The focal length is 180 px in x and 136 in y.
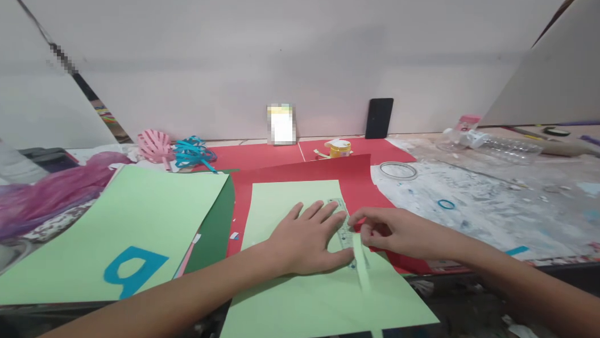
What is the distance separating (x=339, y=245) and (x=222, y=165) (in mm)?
395

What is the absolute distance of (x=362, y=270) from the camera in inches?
7.37

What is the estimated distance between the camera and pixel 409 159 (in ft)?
1.609

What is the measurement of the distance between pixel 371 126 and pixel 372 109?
0.068 metres

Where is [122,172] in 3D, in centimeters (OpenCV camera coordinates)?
(-37.7, 1.0, 38.6)

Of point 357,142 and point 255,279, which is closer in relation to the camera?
point 255,279

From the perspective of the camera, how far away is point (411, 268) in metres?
0.234

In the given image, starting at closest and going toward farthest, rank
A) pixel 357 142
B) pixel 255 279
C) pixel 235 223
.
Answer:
pixel 255 279
pixel 235 223
pixel 357 142

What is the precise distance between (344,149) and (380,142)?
0.198m

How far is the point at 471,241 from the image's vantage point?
183 mm

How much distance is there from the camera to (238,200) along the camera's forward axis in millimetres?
359

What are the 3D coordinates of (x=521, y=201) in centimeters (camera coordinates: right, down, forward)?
(43.3, 8.3, 34.3)

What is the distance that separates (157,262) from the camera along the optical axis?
0.247m

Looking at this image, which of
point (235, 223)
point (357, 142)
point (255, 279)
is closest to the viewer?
point (255, 279)

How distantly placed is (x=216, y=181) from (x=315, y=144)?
1.091 feet

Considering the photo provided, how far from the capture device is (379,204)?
0.345 meters

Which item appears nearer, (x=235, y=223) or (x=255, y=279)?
(x=255, y=279)

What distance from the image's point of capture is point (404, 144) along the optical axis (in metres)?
0.576

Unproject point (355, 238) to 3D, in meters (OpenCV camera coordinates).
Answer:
(0.073, 0.120, 0.231)

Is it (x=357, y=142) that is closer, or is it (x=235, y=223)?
(x=235, y=223)

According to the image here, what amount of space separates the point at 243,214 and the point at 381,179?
0.314 metres

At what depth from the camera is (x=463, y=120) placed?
1.537 feet

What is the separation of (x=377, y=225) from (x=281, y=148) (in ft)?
1.315
